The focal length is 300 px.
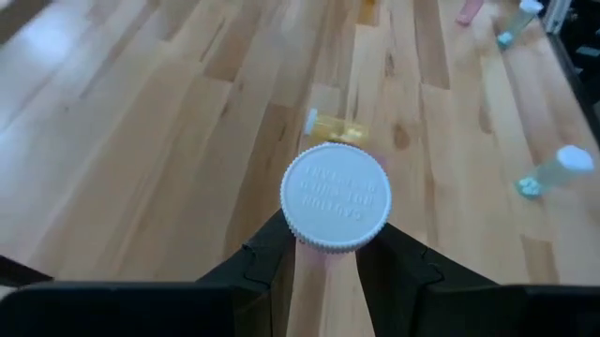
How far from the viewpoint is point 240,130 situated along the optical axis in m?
0.313

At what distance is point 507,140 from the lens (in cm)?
35.7

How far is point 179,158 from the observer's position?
287mm

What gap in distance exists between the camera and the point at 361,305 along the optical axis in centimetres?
24.1

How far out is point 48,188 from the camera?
0.255 meters

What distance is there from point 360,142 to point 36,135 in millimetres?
313

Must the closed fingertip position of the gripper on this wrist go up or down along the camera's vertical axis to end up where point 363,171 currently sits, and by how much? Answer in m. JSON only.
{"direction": "up", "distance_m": 0.019}

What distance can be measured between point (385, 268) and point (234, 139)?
0.833 feet

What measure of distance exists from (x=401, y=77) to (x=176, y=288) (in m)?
0.407

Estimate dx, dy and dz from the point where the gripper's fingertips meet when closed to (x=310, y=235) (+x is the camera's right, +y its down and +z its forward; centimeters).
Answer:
(-0.8, -0.4, -4.0)

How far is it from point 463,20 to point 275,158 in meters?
0.404

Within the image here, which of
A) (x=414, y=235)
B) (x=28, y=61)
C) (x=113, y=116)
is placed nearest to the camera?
(x=414, y=235)

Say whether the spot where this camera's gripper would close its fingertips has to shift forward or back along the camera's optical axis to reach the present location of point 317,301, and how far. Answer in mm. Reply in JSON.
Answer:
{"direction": "forward", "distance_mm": 128}

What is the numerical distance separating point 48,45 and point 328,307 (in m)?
0.407

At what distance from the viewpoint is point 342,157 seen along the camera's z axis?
7.7cm

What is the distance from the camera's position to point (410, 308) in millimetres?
65

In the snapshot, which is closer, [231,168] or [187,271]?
[187,271]

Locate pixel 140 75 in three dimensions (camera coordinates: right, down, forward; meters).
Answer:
(-0.179, -0.106, 0.334)

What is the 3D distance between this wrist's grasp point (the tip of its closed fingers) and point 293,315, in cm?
15.3

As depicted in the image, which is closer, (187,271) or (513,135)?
(187,271)

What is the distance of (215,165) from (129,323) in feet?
0.860

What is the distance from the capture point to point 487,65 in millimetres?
430

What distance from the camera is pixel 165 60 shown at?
0.351 m

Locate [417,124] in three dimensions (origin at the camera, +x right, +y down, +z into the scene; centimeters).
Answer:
(13.4, -5.5, 35.2)

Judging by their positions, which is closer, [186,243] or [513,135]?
[186,243]

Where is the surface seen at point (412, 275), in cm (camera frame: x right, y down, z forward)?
(2.3, 2.2, 6.3)

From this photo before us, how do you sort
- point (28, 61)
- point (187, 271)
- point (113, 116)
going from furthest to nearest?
1. point (28, 61)
2. point (113, 116)
3. point (187, 271)
